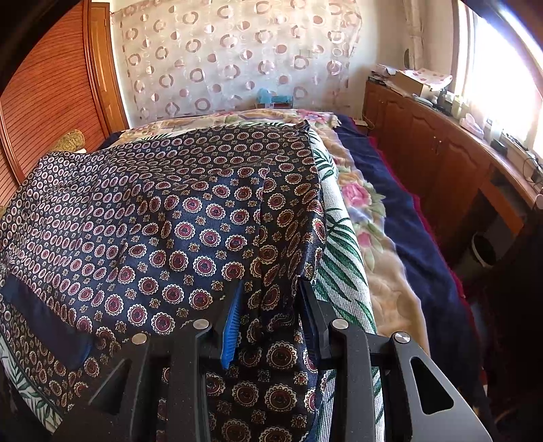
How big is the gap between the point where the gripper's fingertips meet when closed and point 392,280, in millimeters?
443

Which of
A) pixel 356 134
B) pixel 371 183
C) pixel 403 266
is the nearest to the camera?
pixel 403 266

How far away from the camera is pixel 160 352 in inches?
2.59

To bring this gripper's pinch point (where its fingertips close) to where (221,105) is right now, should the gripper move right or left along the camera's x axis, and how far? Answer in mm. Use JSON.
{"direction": "left", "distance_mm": 476}

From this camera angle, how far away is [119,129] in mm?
1703

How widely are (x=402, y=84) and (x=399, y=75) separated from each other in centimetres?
10.1

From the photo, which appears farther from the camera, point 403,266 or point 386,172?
point 386,172

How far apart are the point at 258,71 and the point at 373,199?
5.546ft

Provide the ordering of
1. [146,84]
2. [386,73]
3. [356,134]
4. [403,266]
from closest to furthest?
[403,266], [356,134], [386,73], [146,84]

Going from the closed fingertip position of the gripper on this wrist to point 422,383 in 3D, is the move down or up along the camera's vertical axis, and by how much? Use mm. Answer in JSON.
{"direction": "down", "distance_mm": 18}

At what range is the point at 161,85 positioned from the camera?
60.79 inches

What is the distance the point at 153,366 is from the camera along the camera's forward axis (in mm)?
62

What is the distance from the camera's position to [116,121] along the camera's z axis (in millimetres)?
1603

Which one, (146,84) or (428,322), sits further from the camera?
(146,84)

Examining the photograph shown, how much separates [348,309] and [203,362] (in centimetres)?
11.3

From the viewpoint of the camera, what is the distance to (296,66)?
1493 mm

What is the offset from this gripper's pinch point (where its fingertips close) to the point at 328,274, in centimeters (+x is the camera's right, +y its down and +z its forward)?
(4.5, -0.3, 3.6)

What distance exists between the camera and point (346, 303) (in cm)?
14.7

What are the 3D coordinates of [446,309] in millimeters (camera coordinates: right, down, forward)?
(442, 190, 372)

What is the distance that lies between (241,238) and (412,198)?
0.731m

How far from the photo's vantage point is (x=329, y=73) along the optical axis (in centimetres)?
150.8

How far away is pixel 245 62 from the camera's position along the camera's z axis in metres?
1.468

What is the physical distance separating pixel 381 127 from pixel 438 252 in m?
1.458

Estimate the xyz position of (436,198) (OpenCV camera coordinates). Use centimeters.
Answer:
(101.4, -21.1, 99.3)

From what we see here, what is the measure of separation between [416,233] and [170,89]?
7.458 ft

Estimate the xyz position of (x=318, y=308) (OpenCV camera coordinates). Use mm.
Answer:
(22, 34, 92)

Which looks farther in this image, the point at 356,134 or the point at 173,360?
the point at 356,134
